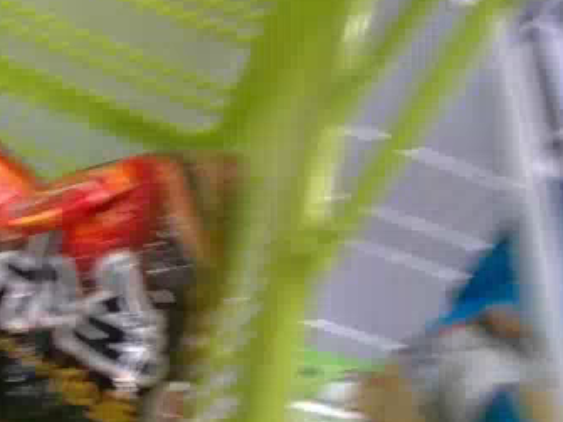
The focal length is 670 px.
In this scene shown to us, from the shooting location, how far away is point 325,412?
0.66 m

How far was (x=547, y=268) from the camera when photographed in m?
0.22

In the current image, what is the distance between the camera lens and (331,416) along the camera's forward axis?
0.66 meters

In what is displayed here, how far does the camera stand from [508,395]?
0.39 meters

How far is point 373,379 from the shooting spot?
19.10 inches

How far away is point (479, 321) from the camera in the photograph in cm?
43.1

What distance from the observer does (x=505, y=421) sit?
38.4 centimetres

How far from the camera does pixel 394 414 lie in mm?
452

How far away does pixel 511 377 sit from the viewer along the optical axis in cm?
39.5
